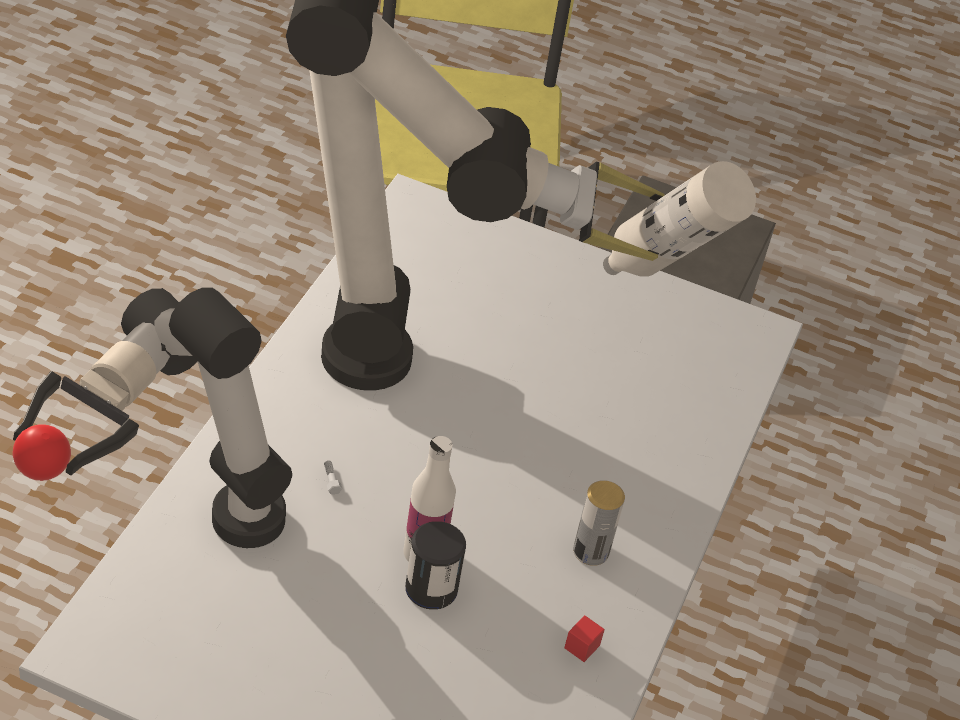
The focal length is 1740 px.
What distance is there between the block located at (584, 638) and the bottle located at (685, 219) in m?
Best guess: 0.59 meters.

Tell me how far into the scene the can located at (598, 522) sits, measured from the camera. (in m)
Close to 2.42 meters.

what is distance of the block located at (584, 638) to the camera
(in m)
Somewhere near 2.35 meters.

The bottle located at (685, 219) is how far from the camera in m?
About 2.39 meters from the camera.

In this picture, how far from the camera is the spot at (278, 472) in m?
2.36 meters.

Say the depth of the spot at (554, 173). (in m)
Its depth is about 2.40 meters.

